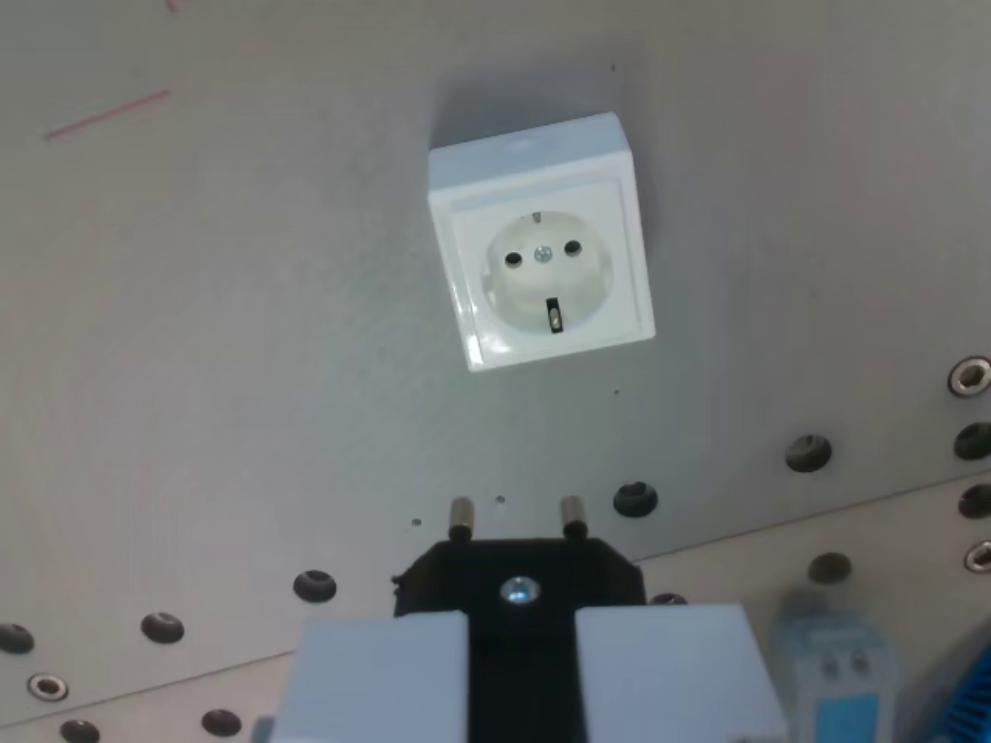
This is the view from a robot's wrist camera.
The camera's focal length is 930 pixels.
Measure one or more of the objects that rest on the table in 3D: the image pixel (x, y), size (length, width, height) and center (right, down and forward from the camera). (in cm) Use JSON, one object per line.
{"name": "white power socket", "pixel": [539, 234], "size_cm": [6.1, 5.9, 5.1], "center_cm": [1.4, -4.4, 30.3]}

